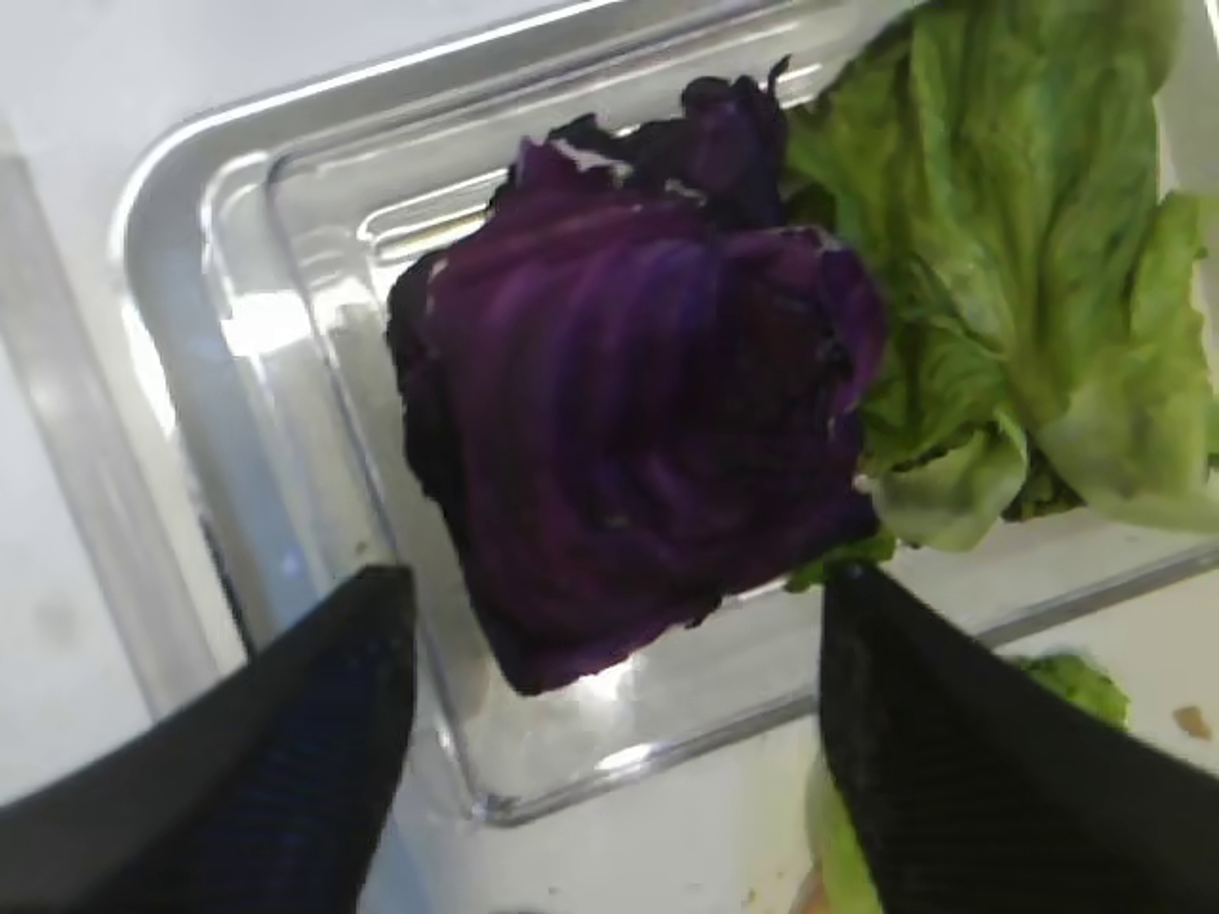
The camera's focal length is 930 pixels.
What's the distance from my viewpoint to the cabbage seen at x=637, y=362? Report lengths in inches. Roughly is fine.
7
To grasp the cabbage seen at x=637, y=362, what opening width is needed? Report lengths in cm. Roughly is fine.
10
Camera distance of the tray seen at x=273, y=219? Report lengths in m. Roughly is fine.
0.22
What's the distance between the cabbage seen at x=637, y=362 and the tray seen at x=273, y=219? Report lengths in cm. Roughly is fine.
10
